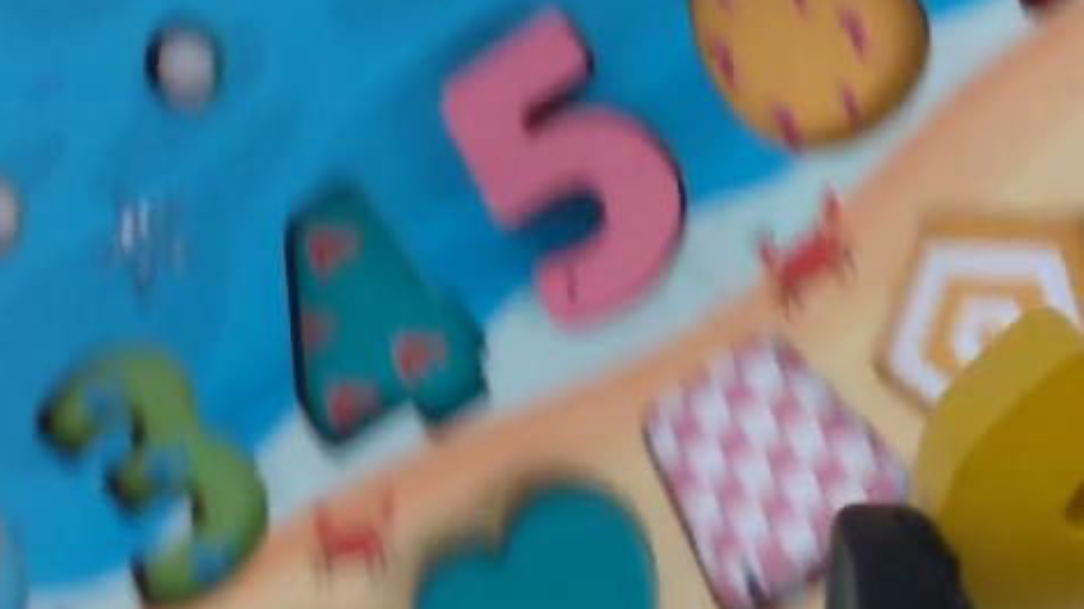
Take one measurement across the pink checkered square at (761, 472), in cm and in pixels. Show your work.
Real size ~ 3.0 cm
Opposite edges: (686, 529), (846, 409)
Size in the image = sqrt((846 - 686)**2 + (529 - 409)**2) = 200 px
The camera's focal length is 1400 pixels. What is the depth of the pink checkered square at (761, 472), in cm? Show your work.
Depth = focal length * real size / size in the image = 1400 * 3.0 / 200 = 21.0 cm
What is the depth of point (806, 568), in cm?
20.9
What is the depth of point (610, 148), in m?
0.21
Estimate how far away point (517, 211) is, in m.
0.21
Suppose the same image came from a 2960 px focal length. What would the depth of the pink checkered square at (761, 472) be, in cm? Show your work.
Depth = focal length * real size / size in the image = 2960 * 3.0 / 200 = 44.4 cm
